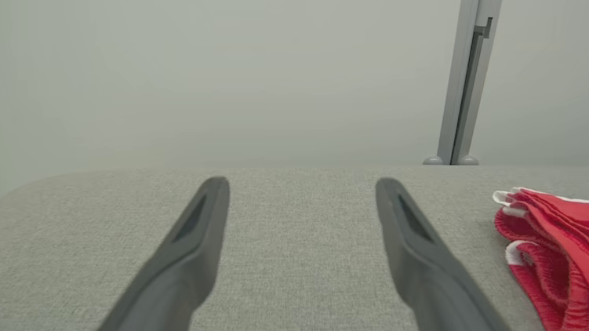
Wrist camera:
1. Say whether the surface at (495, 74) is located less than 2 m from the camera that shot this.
yes
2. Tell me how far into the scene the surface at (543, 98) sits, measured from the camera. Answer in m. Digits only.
0.698
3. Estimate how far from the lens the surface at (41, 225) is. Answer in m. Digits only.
0.380
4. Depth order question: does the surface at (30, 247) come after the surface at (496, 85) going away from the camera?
no
